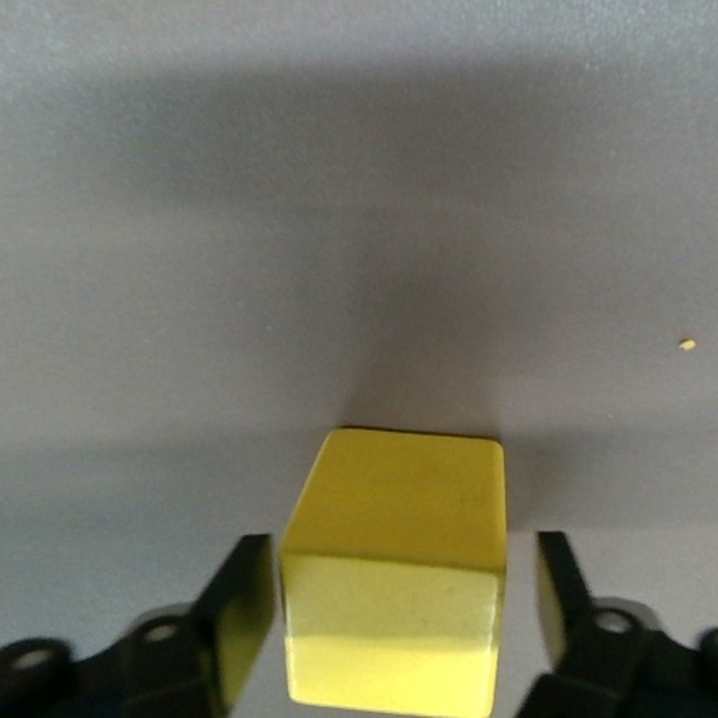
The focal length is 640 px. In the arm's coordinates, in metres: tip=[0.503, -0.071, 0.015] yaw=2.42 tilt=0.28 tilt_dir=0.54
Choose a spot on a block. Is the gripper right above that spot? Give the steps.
Block: pixel (393, 587)
Spot straight below the gripper: (403, 558)
Gap right in the image ≈ 0.002 m
Gap up in the image ≈ 0.013 m (measured in the arm's xy plane; from this camera angle, the point appears below the landing spot)
Image right, in the arm's axes = (cos(yaw), sin(yaw)) = (cos(2.42), sin(2.42)) = (-0.751, 0.661)
Image up, in the arm's axes = (-sin(yaw), cos(yaw)) = (-0.661, -0.751)
Move = gap right × image right + gap up × image up = 0.002 × (-0.751, 0.661) + 0.013 × (-0.661, -0.751) = (-0.010, -0.008) m
New position = tip + move = (0.503, -0.071) + (-0.010, -0.008) = (0.493, -0.079) m
Distance to move = √((-0.010)² + (-0.008)²) = 0.013 m
Lined up (within 0.02 m)? 0.013 < 0.02, so yes
